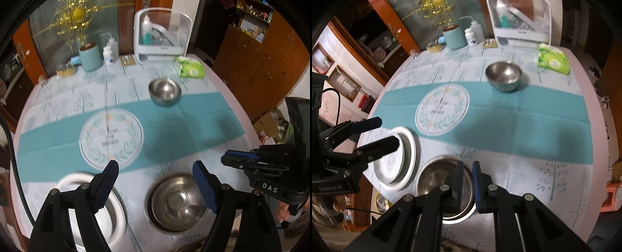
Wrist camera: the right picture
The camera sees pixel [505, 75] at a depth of 31.7 centimeters.
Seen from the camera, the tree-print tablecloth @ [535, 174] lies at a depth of 22.3 centimeters.
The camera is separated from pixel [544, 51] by 28.4 centimeters.
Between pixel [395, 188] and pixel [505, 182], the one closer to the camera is pixel [505, 182].
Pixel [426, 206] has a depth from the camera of 5.6 centimeters.
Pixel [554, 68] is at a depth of 29.4 centimeters.
